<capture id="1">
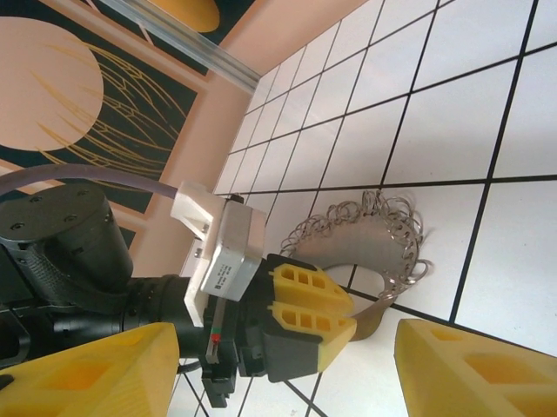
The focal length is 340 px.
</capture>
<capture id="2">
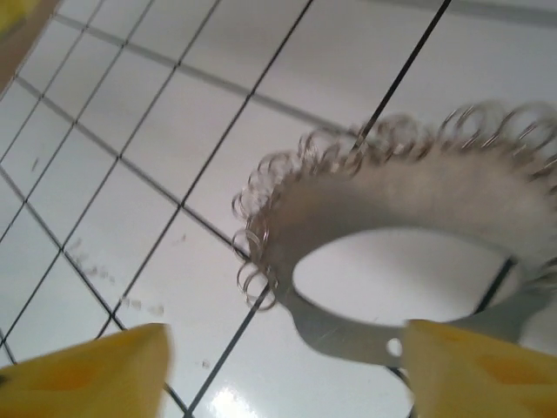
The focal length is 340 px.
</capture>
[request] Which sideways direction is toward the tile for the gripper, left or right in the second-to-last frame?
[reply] Right
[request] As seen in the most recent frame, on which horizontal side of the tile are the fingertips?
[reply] Right
